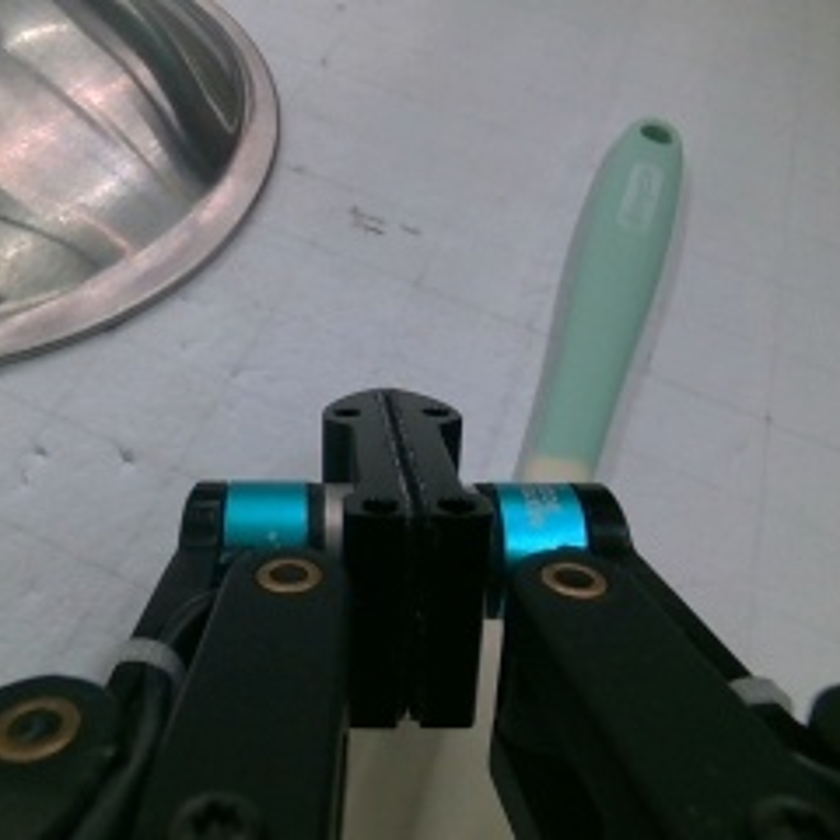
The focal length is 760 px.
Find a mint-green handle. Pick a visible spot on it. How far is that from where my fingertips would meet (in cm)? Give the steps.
Where the fingertips would meet: at (376, 470), depth ~ 11.4 cm
Mint-green handle: at (628, 218), depth ~ 16.8 cm
Forward = object depth - fingertip depth = 16.8 - 11.4 = 5.4 cm
Right of the fingertips ~ 6.1 cm
Down from the fingertips ~ -5.2 cm
Distance = sqrt(forward**2 + right**2 + down**2) = sqrt(5.4**2 + 6.1**2 + (-5.2)**2) = 9.7 cm
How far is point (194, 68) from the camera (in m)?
0.179
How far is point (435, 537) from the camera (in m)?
0.075
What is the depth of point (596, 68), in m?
0.204
